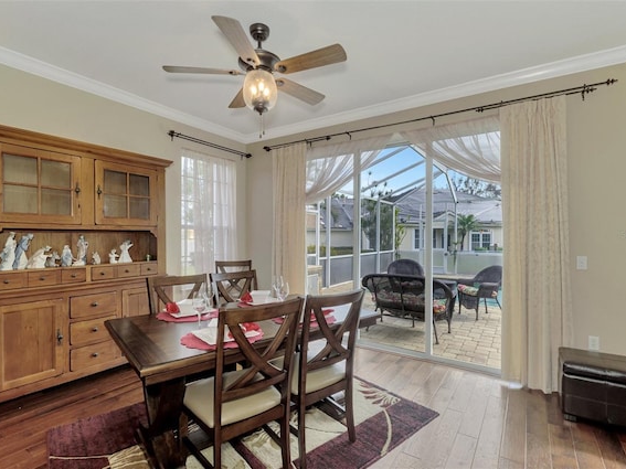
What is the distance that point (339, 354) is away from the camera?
2048 mm

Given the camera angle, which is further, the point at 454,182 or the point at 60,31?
the point at 454,182

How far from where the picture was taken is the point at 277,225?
4414 mm

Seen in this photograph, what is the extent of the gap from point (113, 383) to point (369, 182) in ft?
11.0

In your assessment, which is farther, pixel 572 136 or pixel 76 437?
pixel 572 136

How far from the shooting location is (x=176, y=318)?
87.5 inches

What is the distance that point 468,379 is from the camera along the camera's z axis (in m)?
3.08

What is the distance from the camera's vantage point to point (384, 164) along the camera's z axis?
402cm

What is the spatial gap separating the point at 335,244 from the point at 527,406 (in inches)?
103

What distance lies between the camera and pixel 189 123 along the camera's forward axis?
157 inches

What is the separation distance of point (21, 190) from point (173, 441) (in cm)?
221

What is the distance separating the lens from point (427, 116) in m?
3.44

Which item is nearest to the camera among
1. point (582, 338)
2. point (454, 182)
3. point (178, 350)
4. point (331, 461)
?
point (178, 350)

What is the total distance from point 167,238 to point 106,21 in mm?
2168

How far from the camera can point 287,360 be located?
5.80 feet

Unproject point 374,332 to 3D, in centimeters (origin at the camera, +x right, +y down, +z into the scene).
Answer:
(77, 123, 416)

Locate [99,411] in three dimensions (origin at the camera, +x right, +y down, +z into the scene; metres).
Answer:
(-1.60, 1.33, 2.47)

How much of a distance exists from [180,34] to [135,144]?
1.52 m

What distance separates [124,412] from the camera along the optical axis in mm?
2452

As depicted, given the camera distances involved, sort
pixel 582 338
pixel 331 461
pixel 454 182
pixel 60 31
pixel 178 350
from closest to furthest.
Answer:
1. pixel 178 350
2. pixel 331 461
3. pixel 60 31
4. pixel 582 338
5. pixel 454 182

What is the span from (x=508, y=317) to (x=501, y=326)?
0.33 ft

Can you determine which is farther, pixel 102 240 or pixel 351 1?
pixel 102 240

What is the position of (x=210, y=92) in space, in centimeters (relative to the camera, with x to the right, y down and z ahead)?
(-103, -143, 332)
